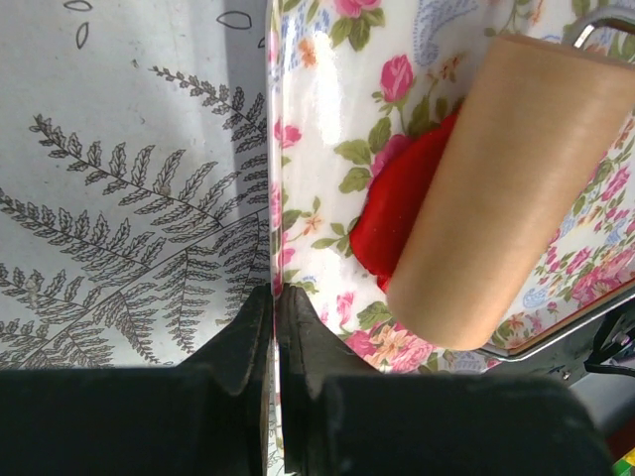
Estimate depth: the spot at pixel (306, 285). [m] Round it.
0.16 meters

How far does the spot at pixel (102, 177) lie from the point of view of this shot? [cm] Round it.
10 centimeters

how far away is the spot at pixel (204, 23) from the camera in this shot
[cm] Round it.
10 centimeters

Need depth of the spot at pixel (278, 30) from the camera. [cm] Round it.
10 centimeters

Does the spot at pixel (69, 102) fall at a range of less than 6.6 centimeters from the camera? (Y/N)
N

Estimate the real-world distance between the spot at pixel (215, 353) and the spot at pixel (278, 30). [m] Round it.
0.08 meters

